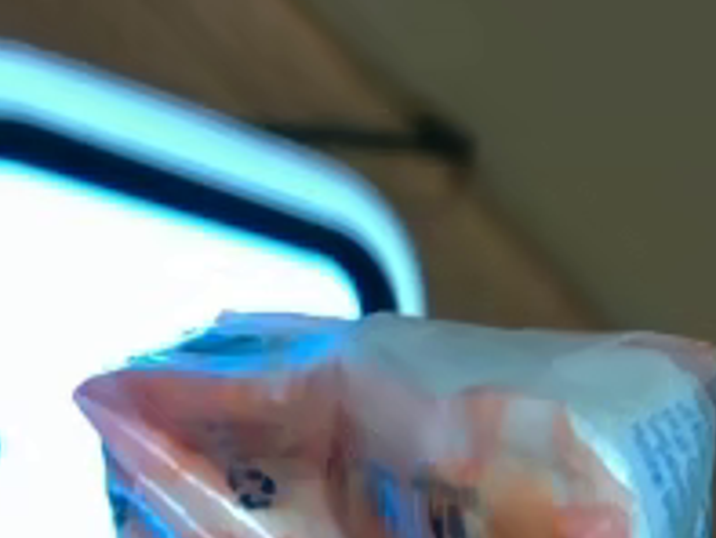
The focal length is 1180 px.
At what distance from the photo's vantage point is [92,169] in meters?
0.147

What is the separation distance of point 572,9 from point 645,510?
20.1cm

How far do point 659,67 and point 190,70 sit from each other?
0.349 feet

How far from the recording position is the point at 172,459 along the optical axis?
0.346ft

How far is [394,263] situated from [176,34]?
122mm

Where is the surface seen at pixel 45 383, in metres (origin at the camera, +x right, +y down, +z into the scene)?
(-0.036, 0.014, 0.144)

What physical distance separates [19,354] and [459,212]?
0.190m

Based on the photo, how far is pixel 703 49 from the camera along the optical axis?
26.2cm

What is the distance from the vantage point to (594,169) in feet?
0.991

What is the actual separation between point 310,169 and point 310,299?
18mm

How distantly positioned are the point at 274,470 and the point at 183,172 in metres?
0.061

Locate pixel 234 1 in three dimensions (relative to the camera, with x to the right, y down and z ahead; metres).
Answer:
(-0.028, -0.062, 0.290)

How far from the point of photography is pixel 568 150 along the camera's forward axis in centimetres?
30.2

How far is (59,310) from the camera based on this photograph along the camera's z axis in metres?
0.145

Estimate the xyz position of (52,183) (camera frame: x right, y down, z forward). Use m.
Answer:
(-0.034, -0.010, 0.144)

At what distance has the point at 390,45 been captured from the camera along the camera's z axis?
301 millimetres

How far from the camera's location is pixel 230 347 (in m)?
0.109

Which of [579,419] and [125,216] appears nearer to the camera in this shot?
[579,419]

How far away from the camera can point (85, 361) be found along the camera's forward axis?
147 mm
